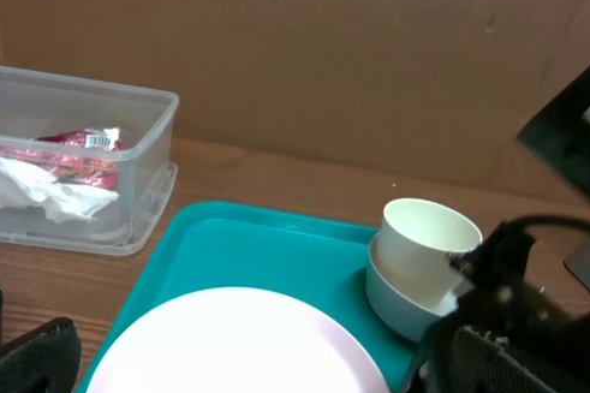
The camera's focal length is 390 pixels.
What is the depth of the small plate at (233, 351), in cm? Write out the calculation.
Actual span ≈ 17.2 cm
Opposite edges: (107, 352), (367, 352)
Apparent span = 367 - 107 = 260 px
Depth = focal length * actual span / apparent span = 390 * 17.2 / 260 = 25.8 cm
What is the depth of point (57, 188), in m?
0.335
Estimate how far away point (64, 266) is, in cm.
33.7
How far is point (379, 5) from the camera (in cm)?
50.3
